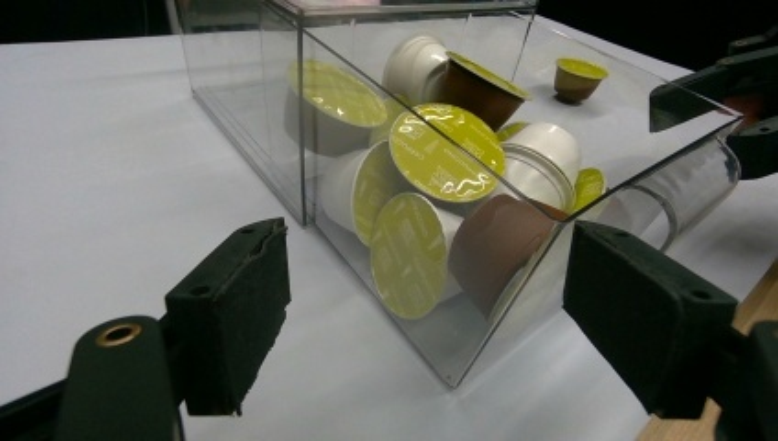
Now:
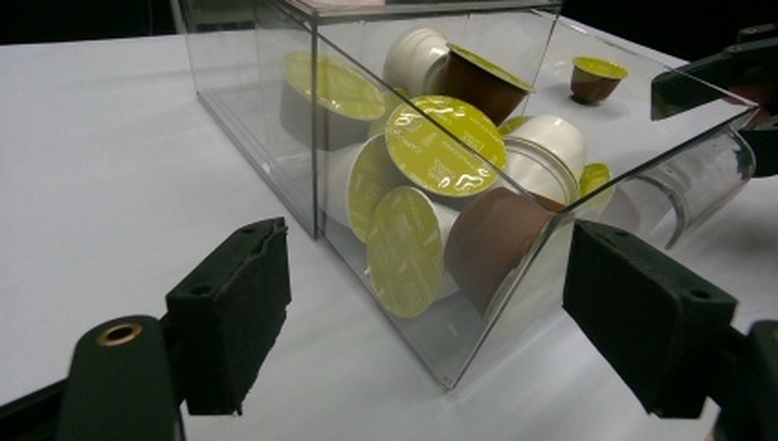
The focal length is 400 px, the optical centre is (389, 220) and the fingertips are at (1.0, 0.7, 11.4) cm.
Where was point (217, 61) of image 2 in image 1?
[212, 60]
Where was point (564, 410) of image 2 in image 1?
[562, 406]
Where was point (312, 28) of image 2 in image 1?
[298, 26]
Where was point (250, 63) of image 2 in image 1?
[244, 63]
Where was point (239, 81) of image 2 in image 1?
[233, 80]
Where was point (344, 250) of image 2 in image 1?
[345, 251]
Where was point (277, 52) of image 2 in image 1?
[271, 52]
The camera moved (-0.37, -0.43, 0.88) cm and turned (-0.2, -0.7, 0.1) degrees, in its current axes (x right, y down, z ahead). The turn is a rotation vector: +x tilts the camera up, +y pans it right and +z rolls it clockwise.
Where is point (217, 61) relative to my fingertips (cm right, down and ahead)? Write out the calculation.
Match in image 1: (212, 60)
Lens distortion: small
Without the rotation = (212, 60) rotated by (0.2, 0.7, -0.1) degrees = (217, 60)
Disparity in y = 60 - 61 = -1 px, too small to triangulate
Depth by eye ≈ 24.2 cm
Right of the camera = (x - centre x) × depth / focal length = (217 - 389) × 24.2 / 400 = -10.4 cm
Down from the camera = (y - centre y) × depth / focal length = (61 - 220) × 24.2 / 400 = -9.6 cm
From the fingertips = (right, down, depth) - fingertips = (-10.4, -9.6, 24.2) - (1.0, 0.7, 11.4) = (-11.4, -10.3, 12.8) cm
If I closed now, would that point be between the fingertips? no
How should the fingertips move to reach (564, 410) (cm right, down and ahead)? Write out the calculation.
Match in image 1: (562, 406)
Lens distortion: small
Without the rotation = (562, 406) rotated by (0.2, 0.7, -0.1) degrees = (568, 405)
Disparity in y = 405 - 410 = -5 px, too small to triangulate
Depth by eye ≈ 16.1 cm
Right of the camera = (x - centre x) × depth / focal length = (564 - 389) × 16.1 / 400 = 7.0 cm
Down from the camera = (y - centre y) × depth / focal length = (410 - 220) × 16.1 / 400 = 7.6 cm
From the fingertips = (right, down, depth) - fingertips = (7.0, 7.6, 16.1) - (1.0, 0.7, 11.4) = (6.0, 6.9, 4.7) cm
If I closed now, would that point be between the fingertips? no
